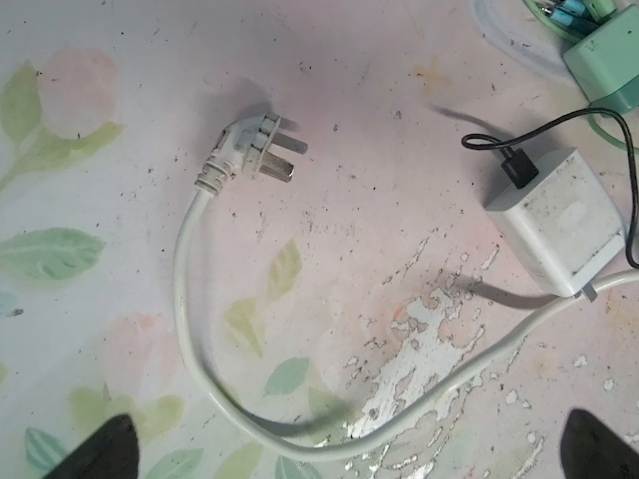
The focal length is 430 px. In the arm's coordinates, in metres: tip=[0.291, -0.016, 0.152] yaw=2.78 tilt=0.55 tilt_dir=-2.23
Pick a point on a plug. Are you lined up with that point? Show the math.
Plug: at (245, 155)
Where the gripper would land: (295, 299)
Gap right in the image: about -0.028 m
Gap up in the image: about 0.074 m
Image right, in the arm's axes = (cos(yaw), sin(yaw)) = (cos(2.78), sin(2.78)) = (-0.935, 0.354)
Image up, in the arm's axes = (-sin(yaw), cos(yaw)) = (-0.354, -0.935)
Move = gap right * image right + gap up * image up = -0.028 * (-0.935, 0.354) + 0.074 * (-0.354, -0.935) = (0.000, -0.079) m
New position = tip + move = (0.291, -0.016) + (0.000, -0.079) = (0.291, -0.095) m
Distance to move = sqrt(0.000^2 + (-0.079)^2) = 0.079 m
Lined up (within 0.02 m)? 0.079 >= 0.02, so no
